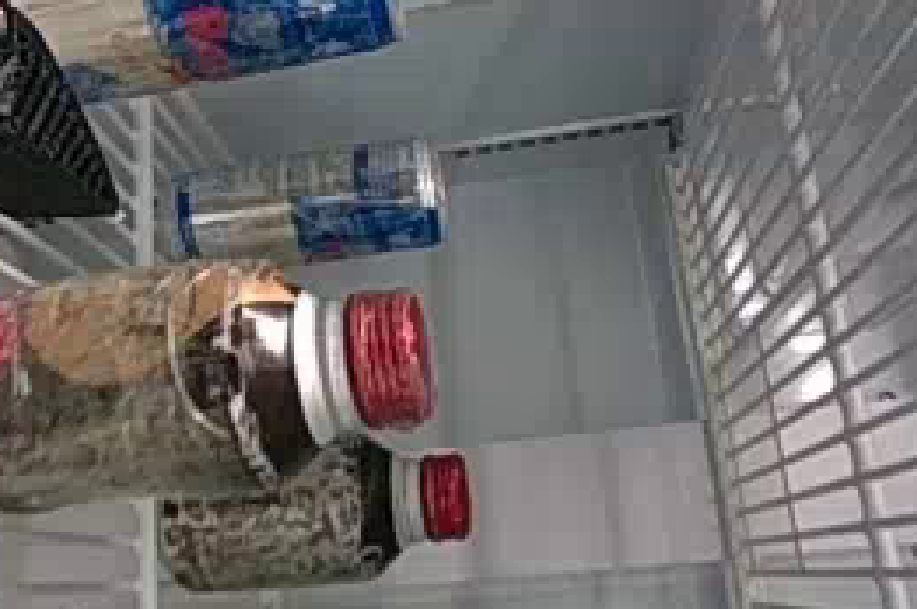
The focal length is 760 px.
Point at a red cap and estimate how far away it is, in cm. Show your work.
Position in the image: (390, 355)
Opposite edges: (383, 296), (395, 428)
Apparent size = √((395 - 383)² + (428 - 296)²) = 133 px
True size ≈ 3.5 cm
Depth = focal length × true size / apparent size = 760 × 3.5 / 133 = 20.0 cm
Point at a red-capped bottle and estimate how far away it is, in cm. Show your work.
Position in the image: (313, 533)
Opposite edges: (174, 570), (467, 476)
Apparent size = √((467 - 174)² + (570 - 476)²) = 308 px
True size ≈ 12.9 cm
Depth = focal length × true size / apparent size = 760 × 12.9 / 308 = 31.8 cm
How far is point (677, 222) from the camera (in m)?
0.476
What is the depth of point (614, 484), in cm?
45.7
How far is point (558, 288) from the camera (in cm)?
50.2
